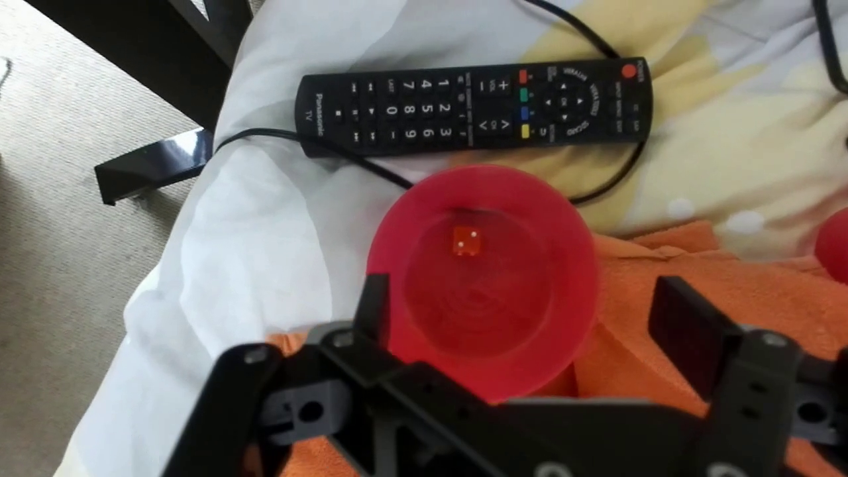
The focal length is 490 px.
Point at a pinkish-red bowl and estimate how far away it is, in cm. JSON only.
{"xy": [576, 292], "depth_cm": 26.0}
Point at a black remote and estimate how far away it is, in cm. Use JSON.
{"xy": [474, 107], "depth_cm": 29.0}
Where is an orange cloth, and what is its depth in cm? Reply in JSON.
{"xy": [788, 292], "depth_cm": 24.6}
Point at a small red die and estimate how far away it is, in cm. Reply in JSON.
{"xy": [467, 241], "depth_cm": 28.9}
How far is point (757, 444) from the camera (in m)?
0.075
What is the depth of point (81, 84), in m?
1.012
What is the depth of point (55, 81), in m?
1.014
